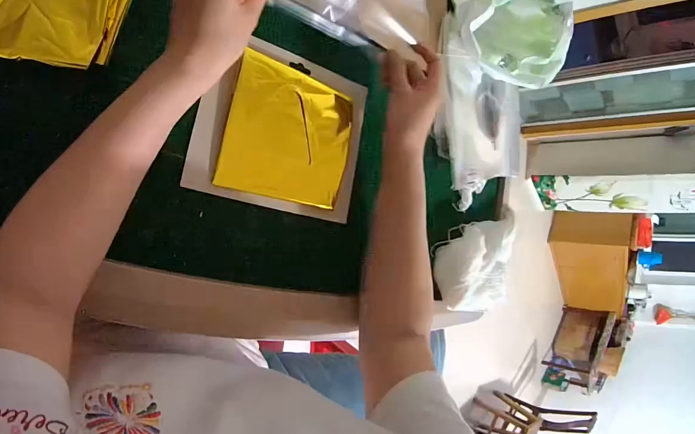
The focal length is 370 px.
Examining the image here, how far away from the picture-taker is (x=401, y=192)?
1.254 ft

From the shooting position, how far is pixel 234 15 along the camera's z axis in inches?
8.98

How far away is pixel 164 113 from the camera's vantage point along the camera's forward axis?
0.219m

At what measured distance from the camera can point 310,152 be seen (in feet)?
1.217

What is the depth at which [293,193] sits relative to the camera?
0.364 m

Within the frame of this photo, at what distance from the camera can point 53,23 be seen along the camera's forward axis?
0.187 meters

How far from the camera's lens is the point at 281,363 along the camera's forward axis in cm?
61.8

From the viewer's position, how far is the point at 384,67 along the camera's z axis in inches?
15.29

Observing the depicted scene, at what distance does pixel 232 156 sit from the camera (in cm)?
32.2
